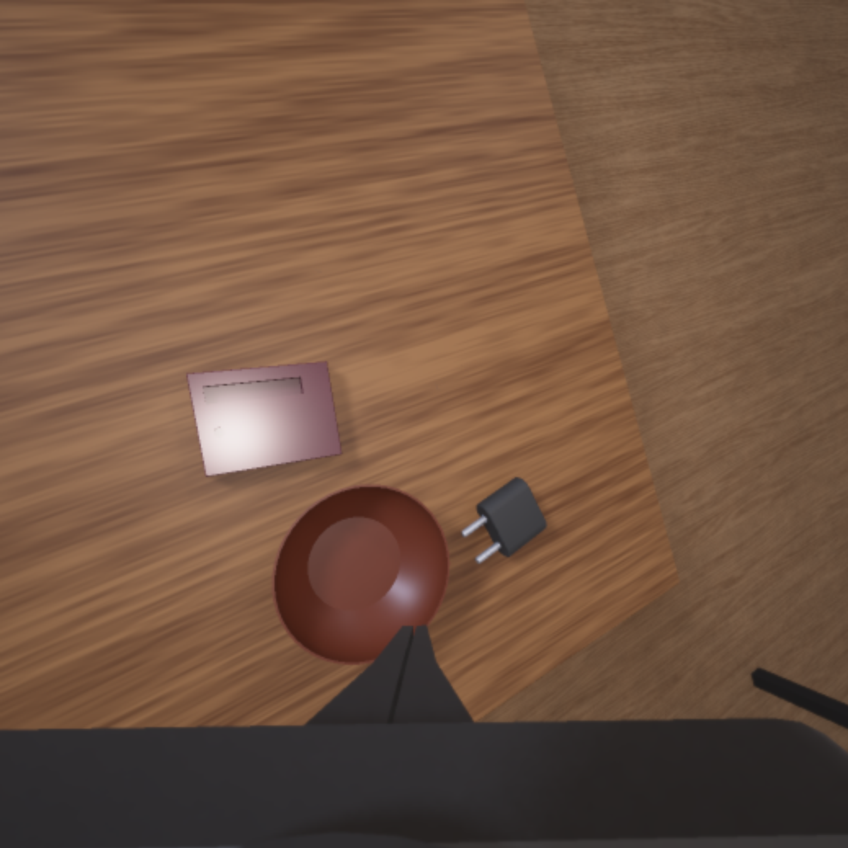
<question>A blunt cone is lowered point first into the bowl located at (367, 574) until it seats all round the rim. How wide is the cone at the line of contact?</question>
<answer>8.6 cm</answer>
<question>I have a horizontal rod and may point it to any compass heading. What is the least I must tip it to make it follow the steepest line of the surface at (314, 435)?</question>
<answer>0°</answer>
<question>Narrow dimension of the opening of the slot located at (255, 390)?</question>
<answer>0.8 cm</answer>
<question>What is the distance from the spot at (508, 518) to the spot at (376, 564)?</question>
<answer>8.1 cm</answer>
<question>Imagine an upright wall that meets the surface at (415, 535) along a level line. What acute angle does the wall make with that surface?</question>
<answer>45°</answer>
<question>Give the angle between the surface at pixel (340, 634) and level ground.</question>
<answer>47°</answer>
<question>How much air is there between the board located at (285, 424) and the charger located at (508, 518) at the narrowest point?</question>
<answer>8.3 cm</answer>
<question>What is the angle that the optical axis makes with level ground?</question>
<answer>68°</answer>
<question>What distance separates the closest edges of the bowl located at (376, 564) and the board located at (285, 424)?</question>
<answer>2.1 cm</answer>
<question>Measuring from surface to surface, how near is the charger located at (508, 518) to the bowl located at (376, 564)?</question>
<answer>2.5 cm</answer>
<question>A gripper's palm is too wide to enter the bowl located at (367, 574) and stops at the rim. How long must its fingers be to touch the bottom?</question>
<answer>2.3 cm</answer>
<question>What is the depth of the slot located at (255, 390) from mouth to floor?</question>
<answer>0.5 cm</answer>
